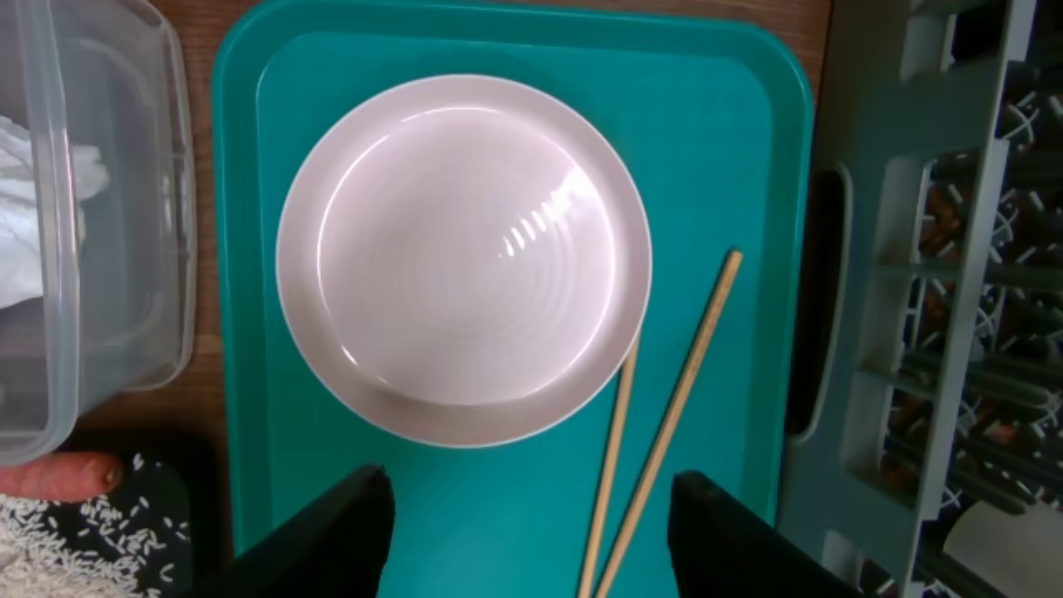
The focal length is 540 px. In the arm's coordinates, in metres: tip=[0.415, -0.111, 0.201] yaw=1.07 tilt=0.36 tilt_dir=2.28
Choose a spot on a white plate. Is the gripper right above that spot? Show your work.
White plate: at (462, 238)
Where the gripper would land: (483, 317)
Offset right in the image ≈ -0.011 m
Offset up in the image ≈ 0.042 m
Image right, in the arm's axes = (cos(yaw), sin(yaw)) = (cos(1.07), sin(1.07)) = (0.480, 0.877)
Image up, in the arm's axes = (-sin(yaw), cos(yaw)) = (-0.877, 0.480)
Move = offset right · image right + offset up · image up = -0.011 · (0.480, 0.877) + 0.042 · (-0.877, 0.480) = (-0.042, 0.011) m
Goal = tip + move = (0.415, -0.111) + (-0.042, 0.011) = (0.373, -0.100) m
Distance to move = √((-0.042)² + 0.011²) = 0.043 m
Lined up (within 0.02 m)? 0.043 ≥ 0.02, so no
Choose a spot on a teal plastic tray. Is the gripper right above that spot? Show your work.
Teal plastic tray: at (688, 88)
Where the gripper would land: (483, 317)
Offset right in the image ≈ 0.110 m
Offset up in the image ≈ 0.123 m
Image right, in the arm's axes = (cos(yaw), sin(yaw)) = (cos(1.07), sin(1.07)) = (0.480, 0.877)
Image up, in the arm's axes = (-sin(yaw), cos(yaw)) = (-0.877, 0.480)
Move = offset right · image right + offset up · image up = 0.110 · (0.480, 0.877) + 0.123 · (-0.877, 0.480) = (-0.055, 0.156) m
Goal = tip + move = (0.415, -0.111) + (-0.055, 0.156) = (0.360, 0.045) m
Distance to move = √((-0.055)² + 0.156²) = 0.165 m
Lined up (within 0.02 m)? 0.165 ≥ 0.02, so no
